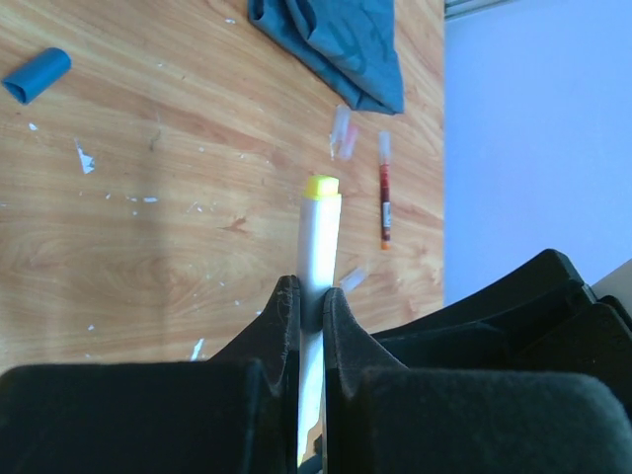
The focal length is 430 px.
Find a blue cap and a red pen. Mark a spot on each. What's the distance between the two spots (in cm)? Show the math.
Blue cap: pixel (41, 71), depth ~ 19.4 cm
Red pen: pixel (385, 133), depth ~ 53.5 cm
Difference in the image plane ~ 22.1 cm
Depth difference = 53.5 - 19.4 = 34.1 cm
Total distance = sqrt(difference in the image plane**2 + depth difference**2) = sqrt(22.1**2 + 34.1**2) = 40.6 cm
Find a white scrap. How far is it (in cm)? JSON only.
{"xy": [88, 165], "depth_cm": 22.1}
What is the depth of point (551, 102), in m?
0.74
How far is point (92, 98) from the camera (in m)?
0.22
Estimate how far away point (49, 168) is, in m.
0.20
